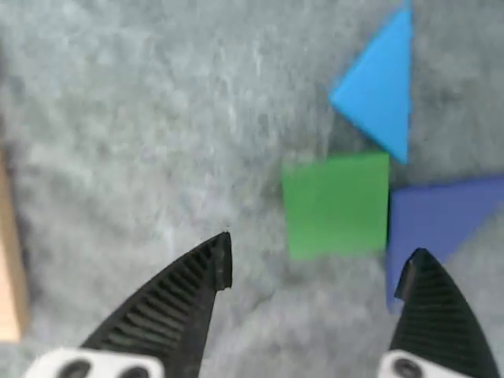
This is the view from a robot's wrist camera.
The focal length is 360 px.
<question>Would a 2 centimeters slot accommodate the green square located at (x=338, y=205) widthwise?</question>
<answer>no</answer>
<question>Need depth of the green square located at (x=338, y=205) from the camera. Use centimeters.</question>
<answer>Its depth is about 12.9 centimeters.</answer>
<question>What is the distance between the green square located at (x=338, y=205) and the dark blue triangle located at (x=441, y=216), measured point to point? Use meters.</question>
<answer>The distance is about 0.040 meters.</answer>
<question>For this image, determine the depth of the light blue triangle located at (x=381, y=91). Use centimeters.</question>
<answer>Estimated at 11.6 centimeters.</answer>
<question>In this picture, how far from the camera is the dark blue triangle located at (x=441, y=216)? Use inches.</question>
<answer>Somewhere near 5.3 inches.</answer>
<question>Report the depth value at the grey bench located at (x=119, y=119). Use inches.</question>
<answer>Maybe 4.9 inches.</answer>
